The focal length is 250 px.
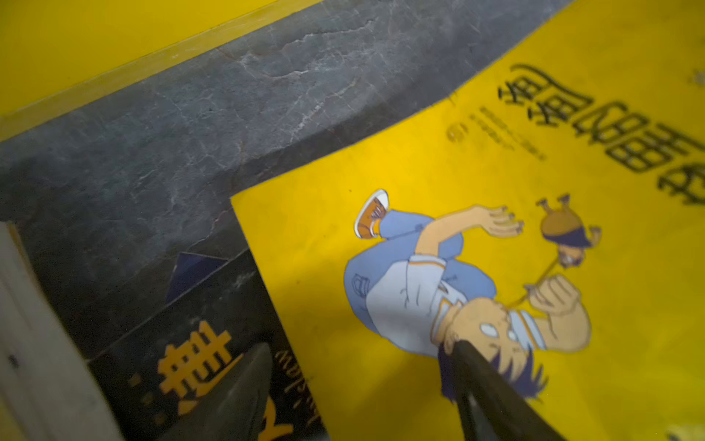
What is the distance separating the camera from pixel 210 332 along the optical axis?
10.3 centimetres

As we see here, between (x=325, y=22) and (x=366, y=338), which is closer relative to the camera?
(x=366, y=338)

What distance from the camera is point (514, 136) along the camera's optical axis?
0.369ft

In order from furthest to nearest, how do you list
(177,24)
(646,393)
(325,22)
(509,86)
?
1. (325,22)
2. (177,24)
3. (509,86)
4. (646,393)

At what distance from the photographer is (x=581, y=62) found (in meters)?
0.105

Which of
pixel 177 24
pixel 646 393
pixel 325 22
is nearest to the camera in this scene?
pixel 646 393

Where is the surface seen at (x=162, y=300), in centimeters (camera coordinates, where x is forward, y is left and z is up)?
(13.0, 10.2, -4.1)

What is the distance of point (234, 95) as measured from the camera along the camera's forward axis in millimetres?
154

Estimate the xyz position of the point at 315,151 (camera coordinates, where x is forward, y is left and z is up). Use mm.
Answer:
(159, 27, 39)

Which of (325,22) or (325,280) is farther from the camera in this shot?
(325,22)

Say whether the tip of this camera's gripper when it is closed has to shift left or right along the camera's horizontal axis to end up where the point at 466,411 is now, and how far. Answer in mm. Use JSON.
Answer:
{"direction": "right", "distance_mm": 38}

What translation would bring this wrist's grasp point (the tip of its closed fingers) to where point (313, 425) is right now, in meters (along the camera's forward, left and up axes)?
(0.009, 0.018, -0.030)

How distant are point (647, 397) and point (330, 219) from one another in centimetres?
12.6

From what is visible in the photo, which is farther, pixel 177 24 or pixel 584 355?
pixel 177 24

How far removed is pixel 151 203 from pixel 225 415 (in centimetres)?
11.9

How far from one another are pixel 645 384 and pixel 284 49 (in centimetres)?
23.1

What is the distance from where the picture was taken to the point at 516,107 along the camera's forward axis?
114 mm

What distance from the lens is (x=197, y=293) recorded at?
0.348 ft

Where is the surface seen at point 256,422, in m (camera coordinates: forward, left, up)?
(0.085, 0.035, -0.066)

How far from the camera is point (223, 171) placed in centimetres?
14.6

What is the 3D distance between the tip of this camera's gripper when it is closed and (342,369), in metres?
0.009

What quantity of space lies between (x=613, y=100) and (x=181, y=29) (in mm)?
216

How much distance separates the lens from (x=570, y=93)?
0.347 ft

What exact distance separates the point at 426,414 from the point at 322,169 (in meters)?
0.104

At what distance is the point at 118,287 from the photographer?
0.415 ft

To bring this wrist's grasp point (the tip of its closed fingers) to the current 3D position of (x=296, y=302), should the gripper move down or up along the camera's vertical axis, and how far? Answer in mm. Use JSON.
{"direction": "up", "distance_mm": 18}

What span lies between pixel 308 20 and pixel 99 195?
0.162m
